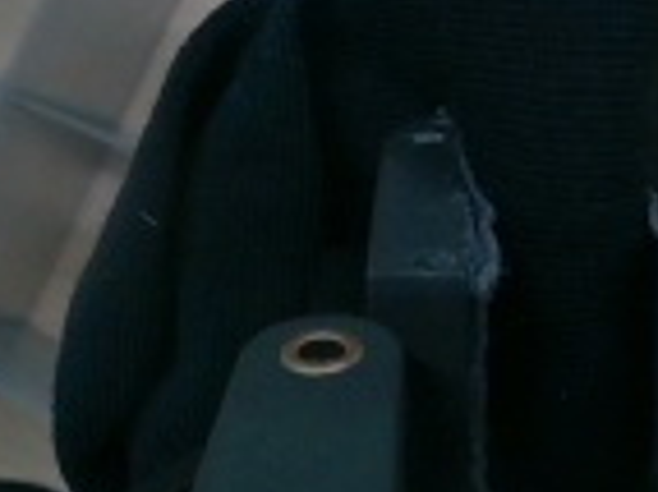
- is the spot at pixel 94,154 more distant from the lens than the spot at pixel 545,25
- Yes
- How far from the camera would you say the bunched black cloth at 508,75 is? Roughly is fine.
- 9 cm
